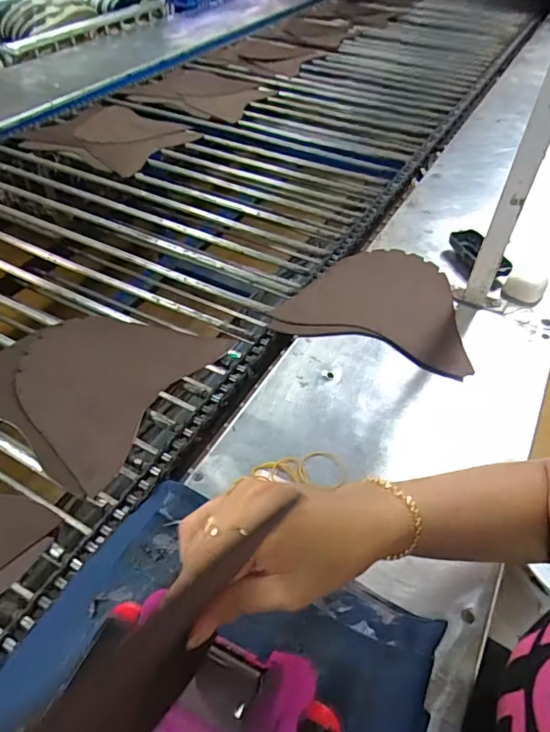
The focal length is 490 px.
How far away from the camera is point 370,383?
57.9cm

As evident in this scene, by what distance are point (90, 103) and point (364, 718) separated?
4.420 ft

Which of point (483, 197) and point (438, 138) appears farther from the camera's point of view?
point (438, 138)

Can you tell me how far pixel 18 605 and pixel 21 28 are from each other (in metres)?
1.637

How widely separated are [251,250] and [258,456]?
1.338 ft

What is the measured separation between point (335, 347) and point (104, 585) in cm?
37.2

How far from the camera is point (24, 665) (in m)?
0.387

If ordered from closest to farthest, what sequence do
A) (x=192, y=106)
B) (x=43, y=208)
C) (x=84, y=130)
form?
(x=43, y=208) → (x=84, y=130) → (x=192, y=106)

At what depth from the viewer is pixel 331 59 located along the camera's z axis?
1.484m

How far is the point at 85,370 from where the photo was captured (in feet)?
2.083

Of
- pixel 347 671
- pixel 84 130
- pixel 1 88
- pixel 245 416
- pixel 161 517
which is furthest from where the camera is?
pixel 1 88

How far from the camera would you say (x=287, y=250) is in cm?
78.6

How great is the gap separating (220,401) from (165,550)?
195 mm

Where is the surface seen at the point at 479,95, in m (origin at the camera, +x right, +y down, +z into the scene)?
(0.547, -0.722, 1.320)

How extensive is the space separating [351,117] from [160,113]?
515 mm

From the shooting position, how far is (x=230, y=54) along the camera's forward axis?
5.027 ft

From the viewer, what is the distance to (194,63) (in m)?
1.455

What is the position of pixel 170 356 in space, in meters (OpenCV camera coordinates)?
(-0.136, -0.012, 0.645)

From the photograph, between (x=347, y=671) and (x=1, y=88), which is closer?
(x=347, y=671)

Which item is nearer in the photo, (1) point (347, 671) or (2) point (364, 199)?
(1) point (347, 671)

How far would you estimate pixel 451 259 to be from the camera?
759 millimetres

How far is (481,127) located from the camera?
1.134 m

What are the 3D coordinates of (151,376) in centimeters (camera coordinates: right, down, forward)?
(-15.8, 1.4, 63.0)
